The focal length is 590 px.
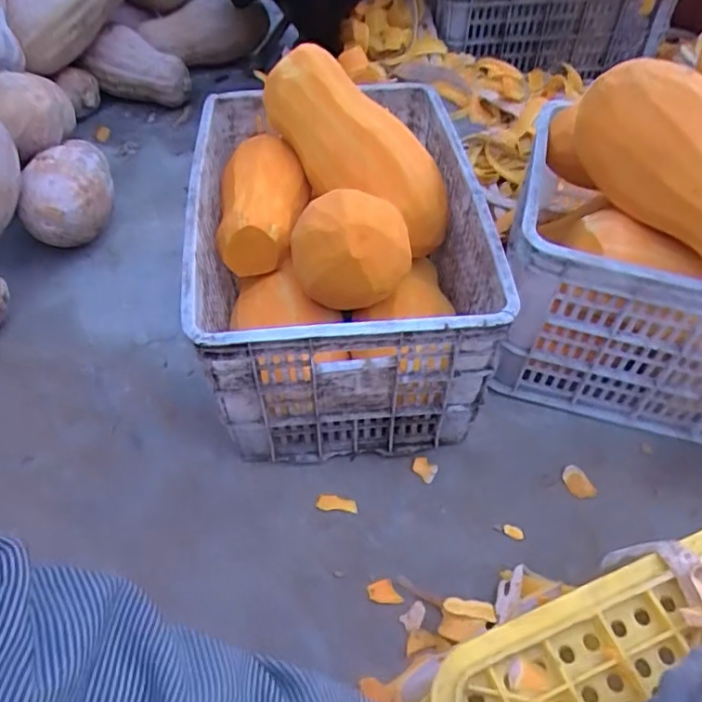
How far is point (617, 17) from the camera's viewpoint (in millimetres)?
1381

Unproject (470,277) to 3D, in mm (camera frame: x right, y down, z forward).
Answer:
(157, -97, 777)

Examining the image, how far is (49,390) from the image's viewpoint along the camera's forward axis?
88.3cm

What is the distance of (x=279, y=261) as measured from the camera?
29.96 inches

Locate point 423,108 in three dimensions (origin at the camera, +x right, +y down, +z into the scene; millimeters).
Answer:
(117, -388, 942)

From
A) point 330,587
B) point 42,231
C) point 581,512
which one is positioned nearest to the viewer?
point 330,587

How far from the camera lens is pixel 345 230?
603 mm

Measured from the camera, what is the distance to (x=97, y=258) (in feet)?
3.460

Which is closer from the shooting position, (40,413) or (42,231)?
(40,413)

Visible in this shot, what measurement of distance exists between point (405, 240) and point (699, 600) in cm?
42.7

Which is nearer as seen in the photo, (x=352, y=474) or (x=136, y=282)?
(x=352, y=474)

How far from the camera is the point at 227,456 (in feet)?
2.617

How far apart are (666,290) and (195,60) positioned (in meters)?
1.100

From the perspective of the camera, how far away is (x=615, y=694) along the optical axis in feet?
1.235

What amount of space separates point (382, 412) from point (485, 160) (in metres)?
0.588

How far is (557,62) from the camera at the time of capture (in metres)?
1.373

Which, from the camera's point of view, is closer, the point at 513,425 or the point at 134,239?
the point at 513,425

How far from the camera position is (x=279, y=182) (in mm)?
793

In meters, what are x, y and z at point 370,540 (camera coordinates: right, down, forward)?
(0.023, 0.232, 0.720)

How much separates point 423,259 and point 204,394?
36.7 centimetres

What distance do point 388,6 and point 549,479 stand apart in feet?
3.966

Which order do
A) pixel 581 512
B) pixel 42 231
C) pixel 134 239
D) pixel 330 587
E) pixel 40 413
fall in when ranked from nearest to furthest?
pixel 330 587 < pixel 581 512 < pixel 40 413 < pixel 42 231 < pixel 134 239

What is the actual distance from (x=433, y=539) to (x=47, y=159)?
84.5cm
